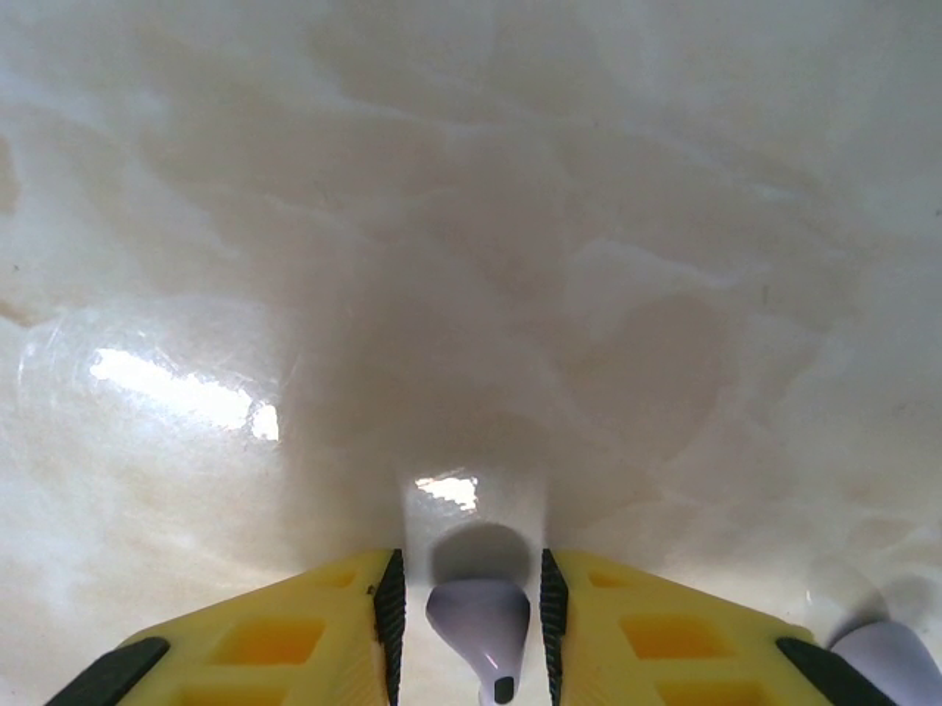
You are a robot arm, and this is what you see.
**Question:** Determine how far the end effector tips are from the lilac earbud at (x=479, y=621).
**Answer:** 7mm

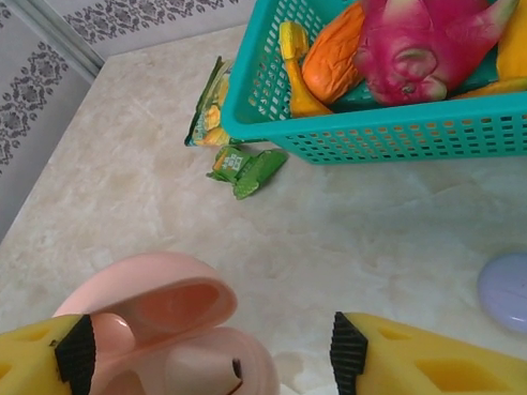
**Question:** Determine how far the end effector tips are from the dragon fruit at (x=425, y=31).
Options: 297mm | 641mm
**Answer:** 297mm

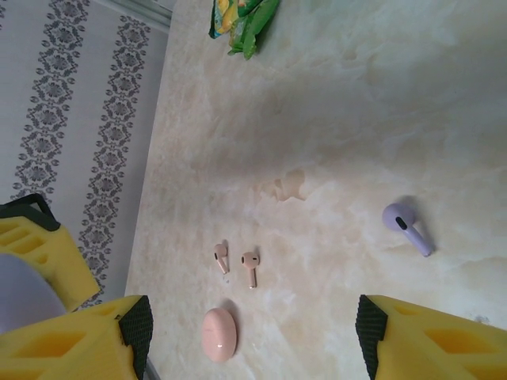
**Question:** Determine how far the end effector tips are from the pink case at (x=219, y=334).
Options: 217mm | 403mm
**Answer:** 217mm

